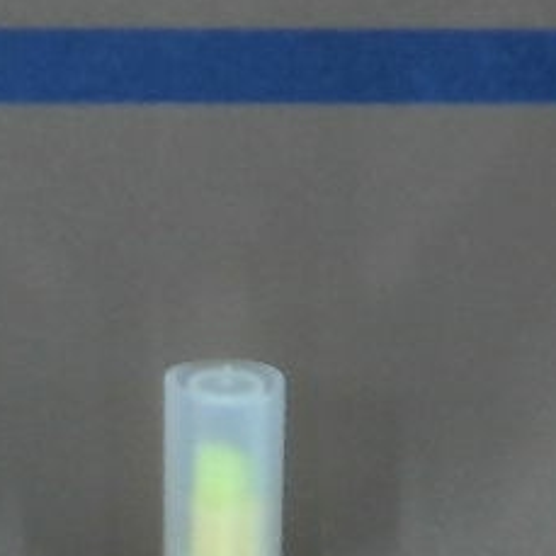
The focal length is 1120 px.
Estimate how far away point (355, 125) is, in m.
0.15
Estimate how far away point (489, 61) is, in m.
0.15
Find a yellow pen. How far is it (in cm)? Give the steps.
Pixel: (224, 450)
Endpoints: (163, 534), (280, 536)
Apparent size = sqrt((280 - 163)^2 + (536 - 534)^2) = 117 px
True size: about 1.5 cm
Distance = focal length * true size / apparent size = 1120 * 1.5 / 117 = 14.4 cm
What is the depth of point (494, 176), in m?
0.15
